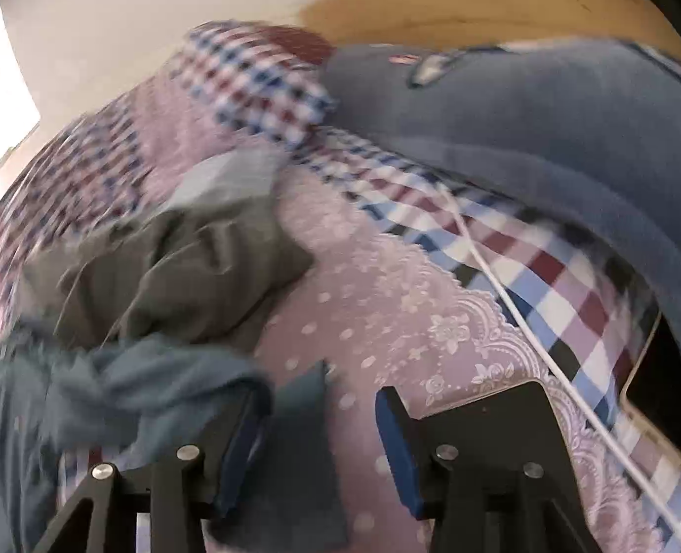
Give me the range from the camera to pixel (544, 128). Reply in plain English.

The camera is 15.8 centimetres from pixel (544, 128).

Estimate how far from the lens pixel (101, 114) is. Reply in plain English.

Maybe 55.0 centimetres.

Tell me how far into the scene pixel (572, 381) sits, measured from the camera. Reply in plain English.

Depth: 12.4 centimetres.

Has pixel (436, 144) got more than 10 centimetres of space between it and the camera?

Yes

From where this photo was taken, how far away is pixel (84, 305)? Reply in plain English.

Roughly 22.6 centimetres.

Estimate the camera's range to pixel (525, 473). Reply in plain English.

It's roughly 5.8 centimetres from the lens.

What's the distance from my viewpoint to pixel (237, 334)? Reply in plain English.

20.4 centimetres or so.

